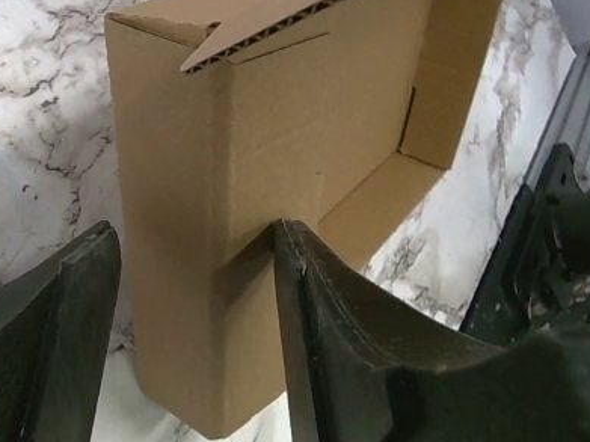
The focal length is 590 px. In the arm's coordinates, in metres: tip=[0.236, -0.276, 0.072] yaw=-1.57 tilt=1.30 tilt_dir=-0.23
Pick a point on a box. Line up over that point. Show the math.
Box: pixel (298, 85)
Where the gripper would land: (195, 233)
Gap right in the image ≈ 0.005 m
Gap up in the image ≈ 0.030 m
Image right, in the arm's axes = (cos(yaw), sin(yaw)) = (cos(-1.57), sin(-1.57)) = (0.001, -1.000)
Image up, in the arm's axes = (-sin(yaw), cos(yaw)) = (1.000, 0.001)
Move = gap right × image right + gap up × image up = 0.005 × (0.001, -1.000) + 0.030 × (1.000, 0.001) = (0.030, -0.005) m
New position = tip + move = (0.236, -0.276) + (0.030, -0.005) = (0.266, -0.281) m
Distance to move = √(0.030² + (-0.005)²) = 0.030 m
Lined up before the move (within 0.02 m)? 0.030 ≥ 0.02, so no
